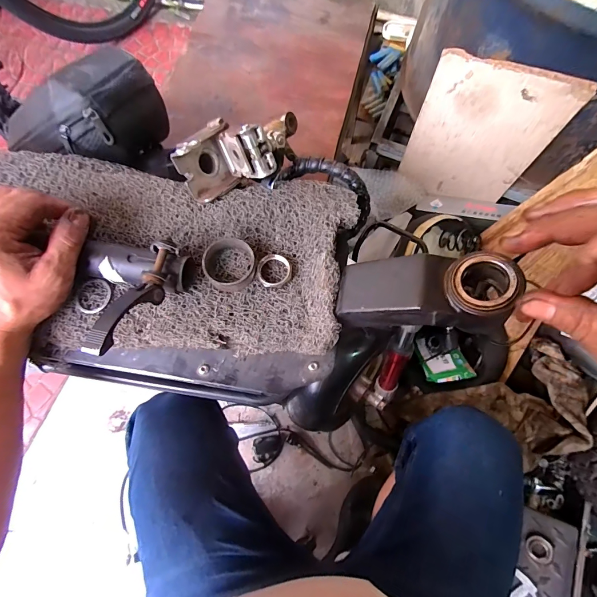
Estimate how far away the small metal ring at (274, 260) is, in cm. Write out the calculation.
Opposite edges: (256, 271), (292, 271)
Actual size: about 3.6 cm
Apparent size = 292 - 256 = 36 px
Focal length: about 340 px
Distance = focal length * actual size / apparent size = 340 * 3.6 / 36 = 34.0 cm
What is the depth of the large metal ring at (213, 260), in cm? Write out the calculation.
Opposite edges: (229, 238), (229, 292)
Actual size: about 5.4 cm
Apparent size = 292 - 238 = 54 px
Distance = focal length * actual size / apparent size = 340 * 5.4 / 54 = 34.0 cm
